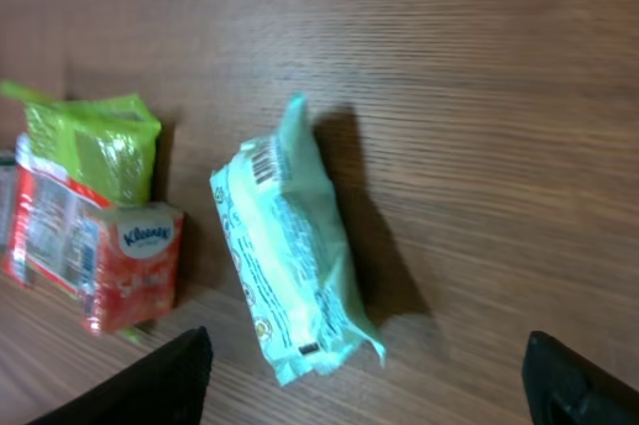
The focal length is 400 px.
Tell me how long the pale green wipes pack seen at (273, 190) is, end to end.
Roughly 11.5 centimeters.

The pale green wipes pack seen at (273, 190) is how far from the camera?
Maybe 17.8 centimeters.

